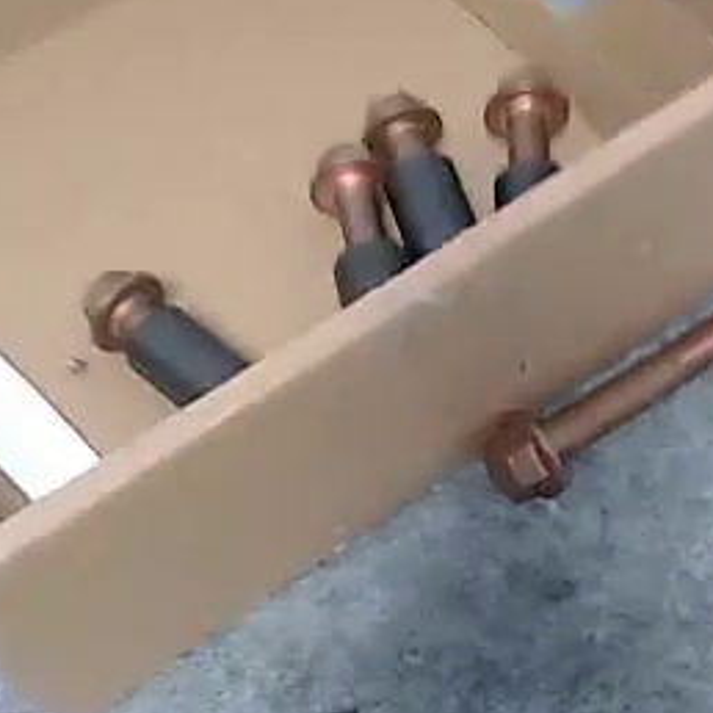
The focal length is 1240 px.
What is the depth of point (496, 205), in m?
0.294
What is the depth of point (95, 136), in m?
0.328
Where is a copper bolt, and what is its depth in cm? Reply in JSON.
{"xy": [531, 109], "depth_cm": 30.4}
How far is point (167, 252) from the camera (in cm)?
30.9
